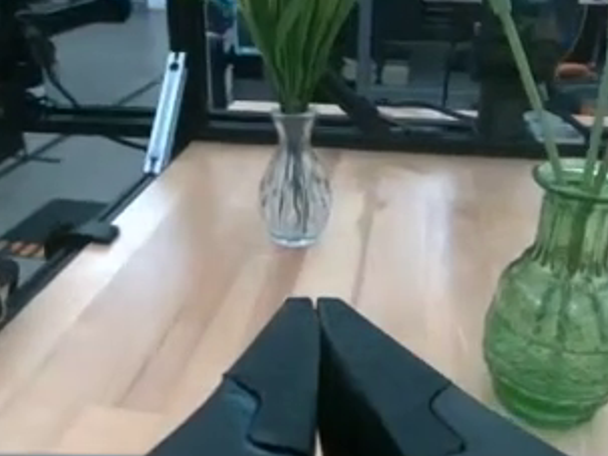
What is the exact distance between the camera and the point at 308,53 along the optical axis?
0.473 meters

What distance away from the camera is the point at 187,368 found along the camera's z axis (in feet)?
1.282

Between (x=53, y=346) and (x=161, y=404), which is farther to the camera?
(x=53, y=346)

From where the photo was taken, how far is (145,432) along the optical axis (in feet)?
1.121

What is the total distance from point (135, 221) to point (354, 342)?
51.7 cm

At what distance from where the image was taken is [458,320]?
0.444 meters

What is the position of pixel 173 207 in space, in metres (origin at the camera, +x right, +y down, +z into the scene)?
(-0.124, -0.019, 0.606)

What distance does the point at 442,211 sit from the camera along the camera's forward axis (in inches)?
23.61

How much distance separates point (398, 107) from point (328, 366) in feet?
2.546

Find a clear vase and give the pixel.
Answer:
[295,179]

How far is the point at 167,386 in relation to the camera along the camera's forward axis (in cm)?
37.5

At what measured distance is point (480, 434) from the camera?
6.4 centimetres

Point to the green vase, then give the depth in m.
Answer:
(562,298), 0.323 m

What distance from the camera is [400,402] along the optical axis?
70 millimetres

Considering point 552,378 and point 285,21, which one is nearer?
point 552,378

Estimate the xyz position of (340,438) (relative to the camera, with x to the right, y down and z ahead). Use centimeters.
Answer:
(0.4, 2.7, 8.5)

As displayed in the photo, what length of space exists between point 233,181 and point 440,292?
27.1 cm

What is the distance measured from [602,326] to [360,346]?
27.4 centimetres

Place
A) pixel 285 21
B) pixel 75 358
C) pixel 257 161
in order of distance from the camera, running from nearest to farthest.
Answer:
pixel 75 358
pixel 285 21
pixel 257 161
